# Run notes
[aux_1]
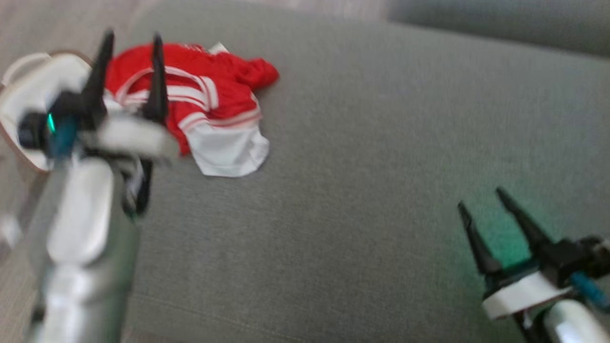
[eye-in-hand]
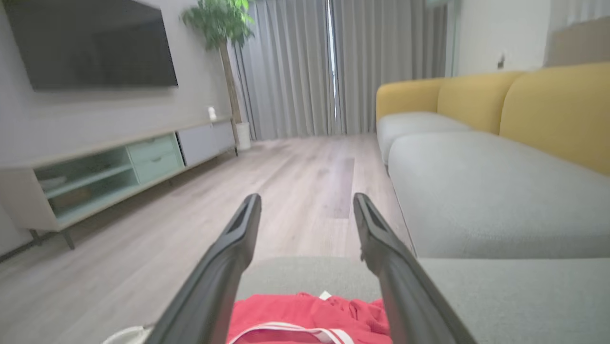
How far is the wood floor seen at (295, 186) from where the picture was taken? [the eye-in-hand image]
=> around 179 centimetres
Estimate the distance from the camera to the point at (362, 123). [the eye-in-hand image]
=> around 354 centimetres
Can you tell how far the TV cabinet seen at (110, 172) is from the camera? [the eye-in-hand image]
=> around 148 centimetres
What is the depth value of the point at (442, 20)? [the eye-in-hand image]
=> around 290 centimetres
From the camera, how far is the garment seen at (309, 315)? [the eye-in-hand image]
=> around 26 centimetres
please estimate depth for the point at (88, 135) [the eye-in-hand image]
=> around 162 centimetres
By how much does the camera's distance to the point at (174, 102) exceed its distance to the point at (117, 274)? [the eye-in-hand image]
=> around 137 centimetres
